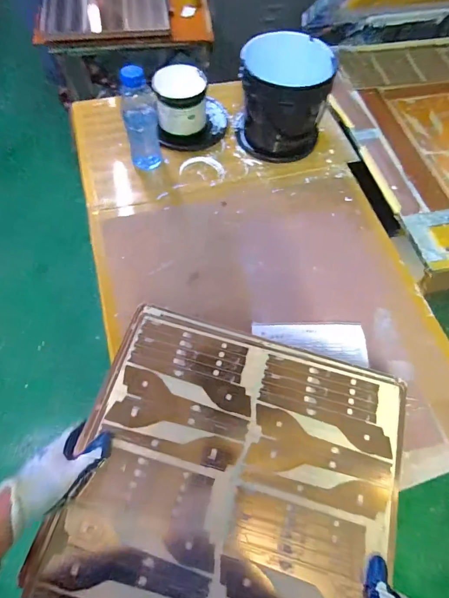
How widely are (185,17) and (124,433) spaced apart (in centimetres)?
174.4

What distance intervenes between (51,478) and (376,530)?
432 millimetres

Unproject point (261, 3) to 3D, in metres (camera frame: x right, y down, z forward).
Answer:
(0.150, -1.195, 1.367)

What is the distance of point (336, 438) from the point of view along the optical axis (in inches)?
19.64

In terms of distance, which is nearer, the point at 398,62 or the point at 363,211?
the point at 363,211

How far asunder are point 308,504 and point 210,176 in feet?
2.244

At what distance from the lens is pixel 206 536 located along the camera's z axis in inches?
17.74

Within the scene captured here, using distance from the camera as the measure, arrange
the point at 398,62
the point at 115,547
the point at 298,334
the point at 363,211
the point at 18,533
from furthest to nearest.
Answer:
the point at 398,62, the point at 363,211, the point at 298,334, the point at 115,547, the point at 18,533

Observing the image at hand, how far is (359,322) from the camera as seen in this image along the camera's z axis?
67.2cm

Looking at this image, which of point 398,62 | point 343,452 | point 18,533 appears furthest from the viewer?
point 398,62

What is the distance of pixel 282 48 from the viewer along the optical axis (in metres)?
0.725

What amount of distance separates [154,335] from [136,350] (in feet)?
0.120

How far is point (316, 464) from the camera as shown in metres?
0.485

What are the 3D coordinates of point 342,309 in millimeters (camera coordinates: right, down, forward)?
(239, 21, 682)

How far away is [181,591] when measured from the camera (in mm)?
424

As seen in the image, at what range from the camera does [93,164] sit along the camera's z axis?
76.4 centimetres

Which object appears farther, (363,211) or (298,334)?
(363,211)

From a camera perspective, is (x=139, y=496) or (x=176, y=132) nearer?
(x=139, y=496)

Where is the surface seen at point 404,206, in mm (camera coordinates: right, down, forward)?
(436, -224, 819)

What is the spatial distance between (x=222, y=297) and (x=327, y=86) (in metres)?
0.511

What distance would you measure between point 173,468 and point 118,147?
2.382ft

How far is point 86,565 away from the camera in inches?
16.57

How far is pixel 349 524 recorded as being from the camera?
461 millimetres
